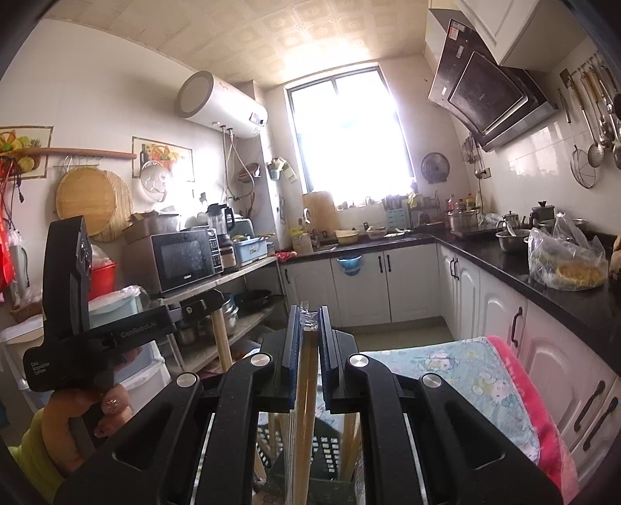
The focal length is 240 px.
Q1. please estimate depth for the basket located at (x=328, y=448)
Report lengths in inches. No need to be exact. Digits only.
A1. 10

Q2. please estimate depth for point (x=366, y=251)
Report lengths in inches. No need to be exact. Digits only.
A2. 69

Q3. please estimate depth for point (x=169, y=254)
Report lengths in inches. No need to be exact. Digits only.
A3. 38

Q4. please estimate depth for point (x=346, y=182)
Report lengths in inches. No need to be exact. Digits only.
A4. 92

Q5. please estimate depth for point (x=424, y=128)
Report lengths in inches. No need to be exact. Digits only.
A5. 75

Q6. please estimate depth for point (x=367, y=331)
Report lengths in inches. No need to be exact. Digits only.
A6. 74

